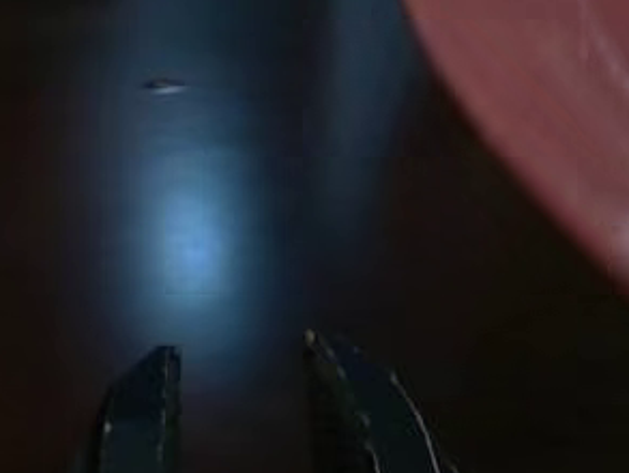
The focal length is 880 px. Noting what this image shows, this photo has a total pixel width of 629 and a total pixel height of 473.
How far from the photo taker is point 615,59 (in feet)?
0.518

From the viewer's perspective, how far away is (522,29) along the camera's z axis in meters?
0.149

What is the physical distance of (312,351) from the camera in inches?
4.27

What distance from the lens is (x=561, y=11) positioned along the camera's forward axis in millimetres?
157

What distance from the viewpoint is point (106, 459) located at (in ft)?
0.264

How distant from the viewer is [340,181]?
404 millimetres

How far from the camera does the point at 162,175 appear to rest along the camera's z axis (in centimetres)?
40.6

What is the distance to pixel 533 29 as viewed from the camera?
150 mm

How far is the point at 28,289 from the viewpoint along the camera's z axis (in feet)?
1.045
